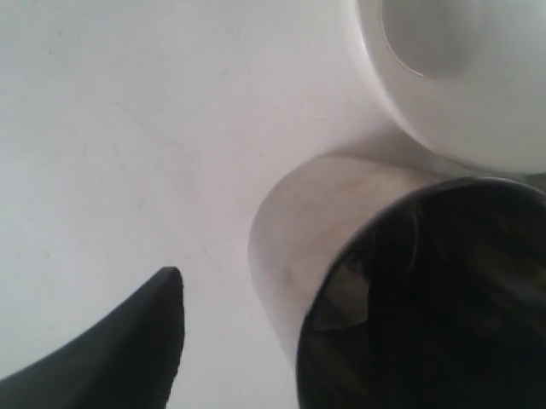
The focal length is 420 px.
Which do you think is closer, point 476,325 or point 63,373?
point 63,373

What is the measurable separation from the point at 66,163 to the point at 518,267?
15.1 cm

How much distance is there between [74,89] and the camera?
0.474 ft

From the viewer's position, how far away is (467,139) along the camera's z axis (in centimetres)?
13.7

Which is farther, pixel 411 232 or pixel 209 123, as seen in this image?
pixel 411 232

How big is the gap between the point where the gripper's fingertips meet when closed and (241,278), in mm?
49

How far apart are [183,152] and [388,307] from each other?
0.297ft

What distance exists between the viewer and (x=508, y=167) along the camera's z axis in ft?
0.411

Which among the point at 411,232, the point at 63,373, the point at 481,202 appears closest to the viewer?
the point at 63,373

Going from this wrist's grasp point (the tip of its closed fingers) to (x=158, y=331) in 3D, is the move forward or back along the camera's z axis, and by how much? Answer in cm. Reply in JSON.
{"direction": "back", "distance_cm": 2.3}

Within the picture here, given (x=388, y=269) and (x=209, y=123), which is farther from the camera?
(x=388, y=269)

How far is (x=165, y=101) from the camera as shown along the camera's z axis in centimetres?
15.1

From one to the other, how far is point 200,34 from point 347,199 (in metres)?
0.084

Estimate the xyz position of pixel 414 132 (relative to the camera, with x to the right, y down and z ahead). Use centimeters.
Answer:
(4.2, -1.6, 12.4)

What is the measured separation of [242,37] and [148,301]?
10.1 cm

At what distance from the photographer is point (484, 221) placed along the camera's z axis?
0.455 ft

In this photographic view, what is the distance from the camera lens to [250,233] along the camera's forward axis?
16.5 cm

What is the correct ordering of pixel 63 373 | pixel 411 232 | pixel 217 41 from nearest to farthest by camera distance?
1. pixel 63 373
2. pixel 217 41
3. pixel 411 232

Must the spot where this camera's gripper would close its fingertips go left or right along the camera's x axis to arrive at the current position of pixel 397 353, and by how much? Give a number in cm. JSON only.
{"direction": "right", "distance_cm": 2.7}

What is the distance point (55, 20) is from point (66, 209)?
64 mm

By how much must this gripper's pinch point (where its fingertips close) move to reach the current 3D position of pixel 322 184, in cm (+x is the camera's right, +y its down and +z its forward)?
(1.4, -3.2, 1.4)

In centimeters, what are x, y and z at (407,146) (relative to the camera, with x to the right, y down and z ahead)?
(5.6, -1.6, 17.5)

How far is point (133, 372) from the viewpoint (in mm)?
82

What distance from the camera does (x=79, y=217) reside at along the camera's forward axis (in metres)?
0.150

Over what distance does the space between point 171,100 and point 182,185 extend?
0.102 ft

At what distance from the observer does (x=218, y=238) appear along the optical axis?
6.38 inches

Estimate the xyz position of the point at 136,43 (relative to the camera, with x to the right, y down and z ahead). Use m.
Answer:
(-0.047, -0.049, 0.146)
